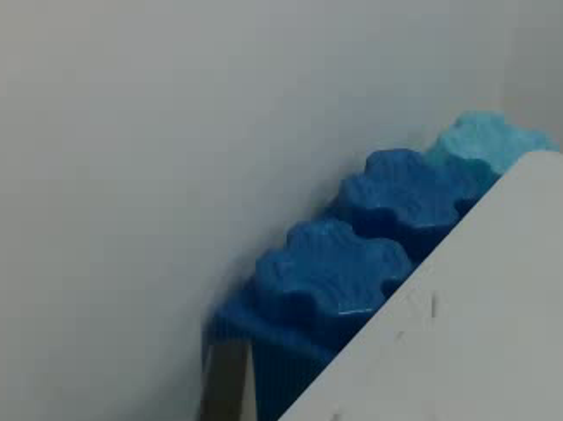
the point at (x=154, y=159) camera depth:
72.3 cm
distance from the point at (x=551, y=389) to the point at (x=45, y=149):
37.2 cm
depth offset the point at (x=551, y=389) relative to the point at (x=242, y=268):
-17.1 cm
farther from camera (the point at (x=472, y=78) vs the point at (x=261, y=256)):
the point at (x=472, y=78)
